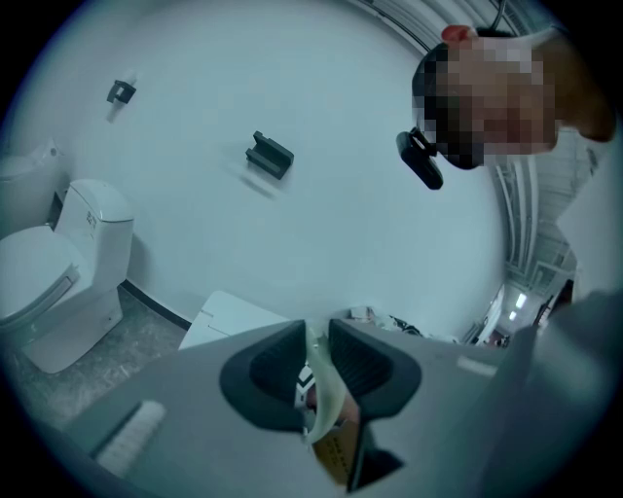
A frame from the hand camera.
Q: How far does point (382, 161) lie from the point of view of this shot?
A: 60.6cm
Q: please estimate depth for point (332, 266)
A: 71.4cm
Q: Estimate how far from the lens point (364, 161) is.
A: 59.4cm
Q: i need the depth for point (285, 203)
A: 59.5cm
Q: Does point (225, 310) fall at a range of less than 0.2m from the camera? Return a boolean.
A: false
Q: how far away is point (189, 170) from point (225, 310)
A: 60.2cm
